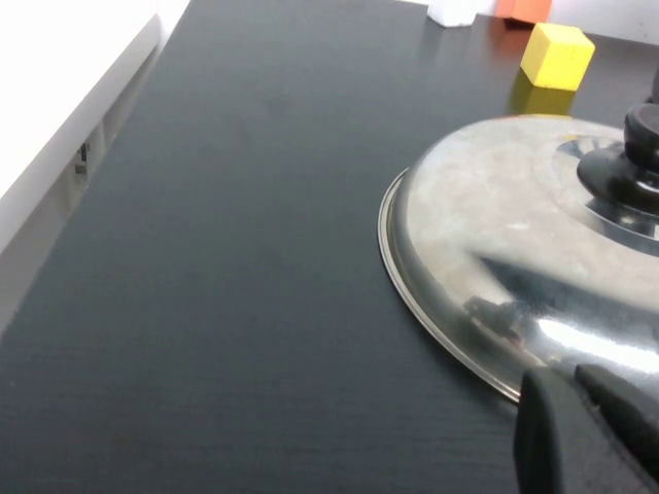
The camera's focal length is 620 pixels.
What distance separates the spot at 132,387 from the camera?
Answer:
About 8.3 inches
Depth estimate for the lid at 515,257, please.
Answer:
About 9.6 inches
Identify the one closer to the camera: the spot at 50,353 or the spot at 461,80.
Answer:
The spot at 50,353
